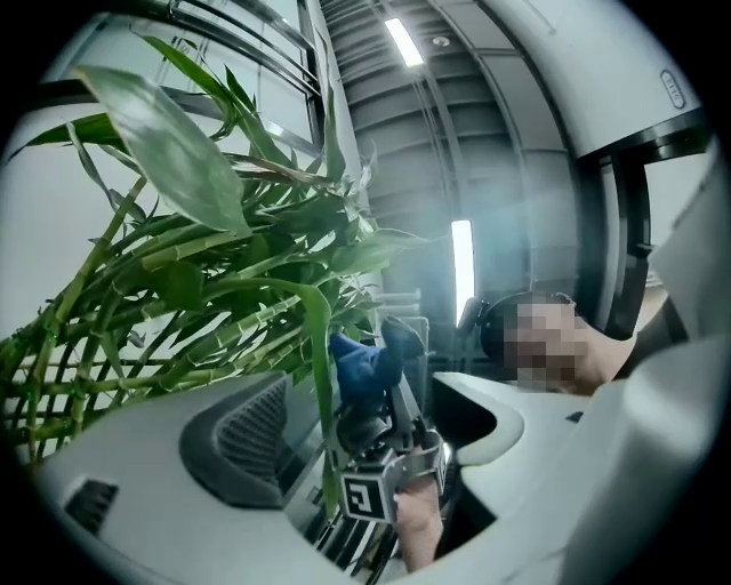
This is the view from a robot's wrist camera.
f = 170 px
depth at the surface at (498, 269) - 202 cm
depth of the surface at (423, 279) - 248 cm
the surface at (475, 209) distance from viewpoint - 192 cm
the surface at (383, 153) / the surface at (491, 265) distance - 221 cm
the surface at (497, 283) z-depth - 209 cm
